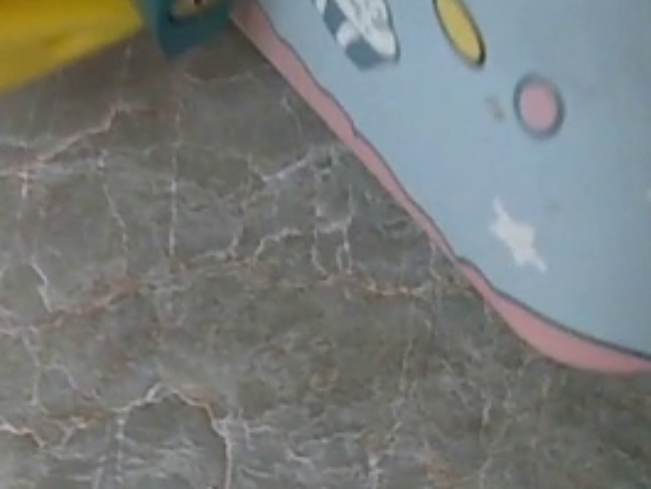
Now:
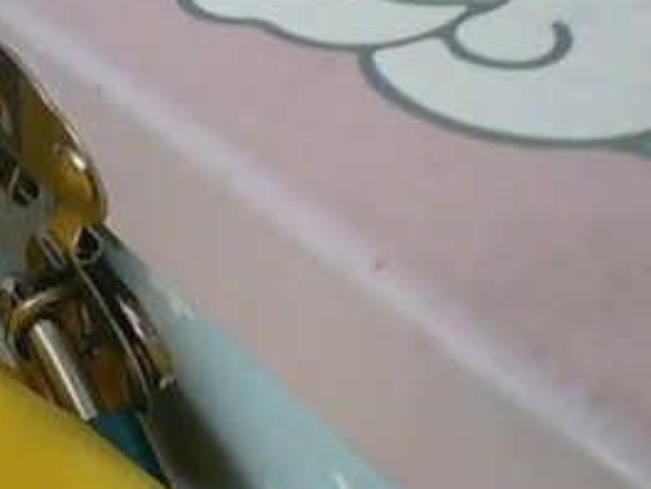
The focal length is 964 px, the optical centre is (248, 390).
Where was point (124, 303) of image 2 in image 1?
out of view
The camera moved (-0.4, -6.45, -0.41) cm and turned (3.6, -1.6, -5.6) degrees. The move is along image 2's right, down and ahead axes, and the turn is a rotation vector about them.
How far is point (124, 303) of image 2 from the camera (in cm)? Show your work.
In image 1: out of view, so can't triangulate
Depth ≈ 8.4 cm
